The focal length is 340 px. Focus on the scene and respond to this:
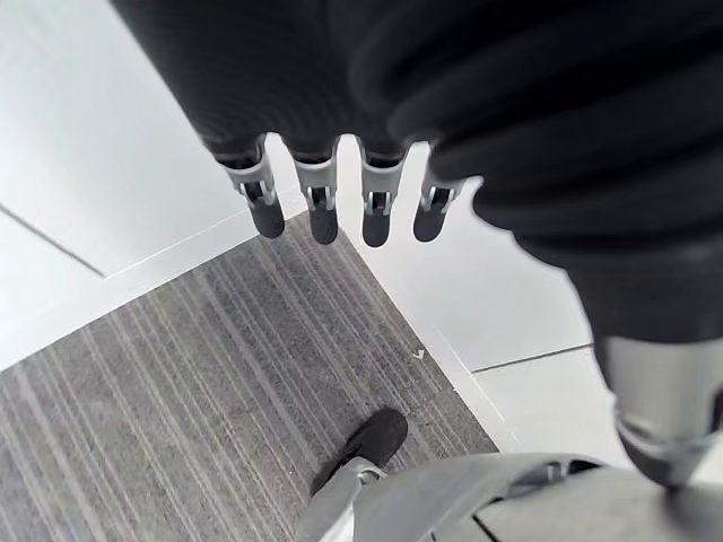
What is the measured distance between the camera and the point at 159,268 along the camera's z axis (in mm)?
543

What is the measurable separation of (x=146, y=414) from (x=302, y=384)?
24.0 cm

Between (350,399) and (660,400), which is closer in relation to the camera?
(660,400)

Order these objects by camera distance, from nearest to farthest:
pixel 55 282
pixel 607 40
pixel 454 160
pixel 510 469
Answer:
1. pixel 607 40
2. pixel 454 160
3. pixel 510 469
4. pixel 55 282

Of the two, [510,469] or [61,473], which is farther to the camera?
[61,473]

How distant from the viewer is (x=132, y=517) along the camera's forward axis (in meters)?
0.493

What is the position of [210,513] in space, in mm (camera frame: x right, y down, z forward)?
(-242, 347, 508)

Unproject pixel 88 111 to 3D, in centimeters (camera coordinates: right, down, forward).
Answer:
(-23.0, -13.5, 27.6)

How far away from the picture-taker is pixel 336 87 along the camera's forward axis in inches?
2.74

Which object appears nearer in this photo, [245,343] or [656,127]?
[656,127]

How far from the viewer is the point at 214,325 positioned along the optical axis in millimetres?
585

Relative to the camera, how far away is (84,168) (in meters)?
0.319

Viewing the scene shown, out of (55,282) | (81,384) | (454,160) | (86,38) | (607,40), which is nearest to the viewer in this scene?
(607,40)

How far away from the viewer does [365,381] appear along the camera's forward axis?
592 mm

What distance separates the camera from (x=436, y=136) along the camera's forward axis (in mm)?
68

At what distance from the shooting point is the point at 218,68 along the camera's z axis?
64 mm

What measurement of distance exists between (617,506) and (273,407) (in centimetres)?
52.4

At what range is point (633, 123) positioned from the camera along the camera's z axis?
1.57 inches

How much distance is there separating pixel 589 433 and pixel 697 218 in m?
0.391

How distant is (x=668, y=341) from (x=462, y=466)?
141 millimetres

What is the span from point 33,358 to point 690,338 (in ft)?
2.528

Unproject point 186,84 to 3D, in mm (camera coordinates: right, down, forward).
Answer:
(-39, -41, 73)

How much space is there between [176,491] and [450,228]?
0.546 m
